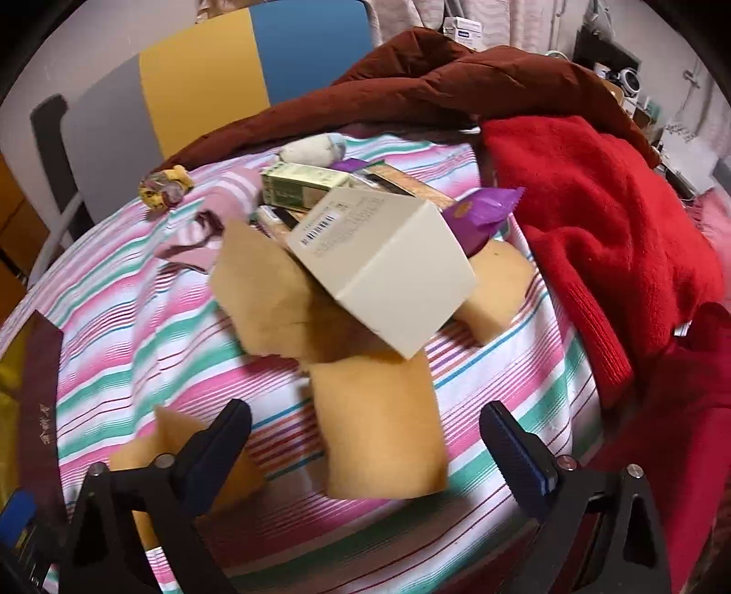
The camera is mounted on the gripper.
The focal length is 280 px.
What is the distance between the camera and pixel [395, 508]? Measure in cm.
11.7 cm
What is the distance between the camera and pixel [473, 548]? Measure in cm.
10.2 cm
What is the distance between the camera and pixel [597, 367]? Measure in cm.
13.4 cm
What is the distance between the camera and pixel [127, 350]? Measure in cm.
17.9 cm
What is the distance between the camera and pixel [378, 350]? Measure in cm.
13.2 cm
